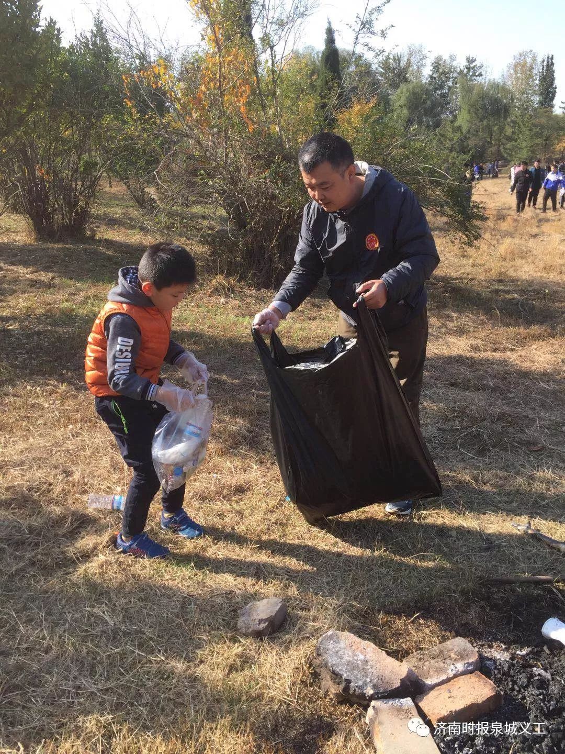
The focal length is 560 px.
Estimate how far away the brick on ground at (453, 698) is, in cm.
180.7
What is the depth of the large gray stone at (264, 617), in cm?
216.2
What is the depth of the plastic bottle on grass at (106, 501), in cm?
287.7
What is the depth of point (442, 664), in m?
1.953
